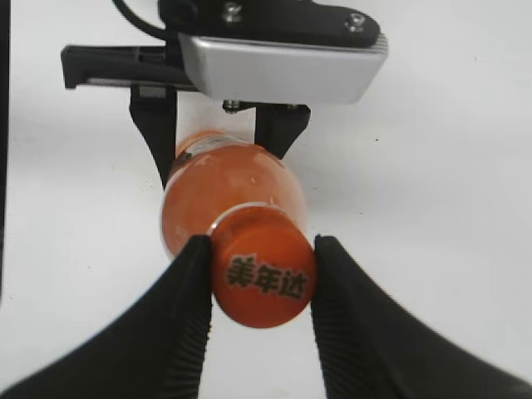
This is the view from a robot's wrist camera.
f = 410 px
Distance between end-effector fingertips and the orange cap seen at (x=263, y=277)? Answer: About 0.7in
